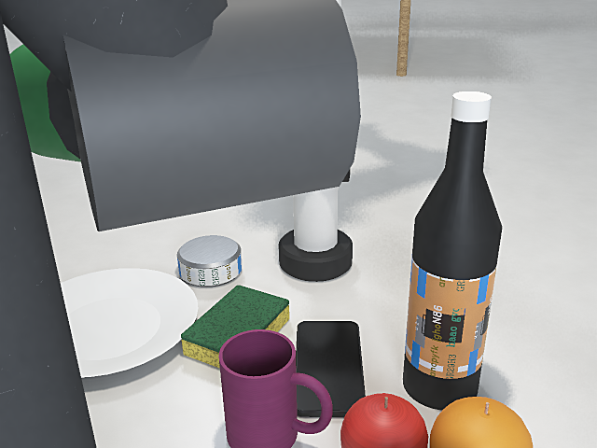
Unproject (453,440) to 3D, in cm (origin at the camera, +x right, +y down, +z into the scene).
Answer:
(12.3, 17.0, 49.4)

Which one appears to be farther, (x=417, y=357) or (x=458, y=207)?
(x=417, y=357)

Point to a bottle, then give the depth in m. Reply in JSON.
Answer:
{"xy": [453, 267], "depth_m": 0.537}

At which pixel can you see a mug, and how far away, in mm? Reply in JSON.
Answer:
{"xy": [265, 397], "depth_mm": 527}

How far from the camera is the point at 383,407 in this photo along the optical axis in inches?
20.48

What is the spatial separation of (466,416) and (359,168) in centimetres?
71.0

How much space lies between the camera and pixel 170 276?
0.801m

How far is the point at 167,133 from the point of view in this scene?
22.6 centimetres

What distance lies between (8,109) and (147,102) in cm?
4.6

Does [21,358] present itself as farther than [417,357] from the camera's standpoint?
No

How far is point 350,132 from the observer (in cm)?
25.6

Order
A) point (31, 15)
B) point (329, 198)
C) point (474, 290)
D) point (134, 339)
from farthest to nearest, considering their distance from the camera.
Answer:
point (329, 198) > point (134, 339) > point (474, 290) > point (31, 15)

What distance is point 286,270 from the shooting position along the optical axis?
0.830 metres

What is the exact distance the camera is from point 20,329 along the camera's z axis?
0.715 ft

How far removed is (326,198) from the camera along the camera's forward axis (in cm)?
78.7

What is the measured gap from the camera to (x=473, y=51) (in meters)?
2.019

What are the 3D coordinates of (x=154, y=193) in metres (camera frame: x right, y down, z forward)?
(-0.055, -0.012, 0.238)

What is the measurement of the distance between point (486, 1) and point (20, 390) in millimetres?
3142

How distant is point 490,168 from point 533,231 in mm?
245
